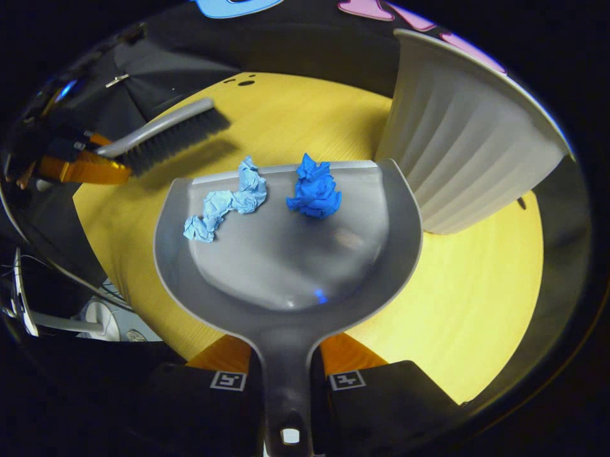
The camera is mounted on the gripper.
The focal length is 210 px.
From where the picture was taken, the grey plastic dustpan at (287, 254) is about 5.4 inches away.
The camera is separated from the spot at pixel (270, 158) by 11.7 inches.
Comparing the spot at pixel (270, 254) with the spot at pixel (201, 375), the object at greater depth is the spot at pixel (270, 254).
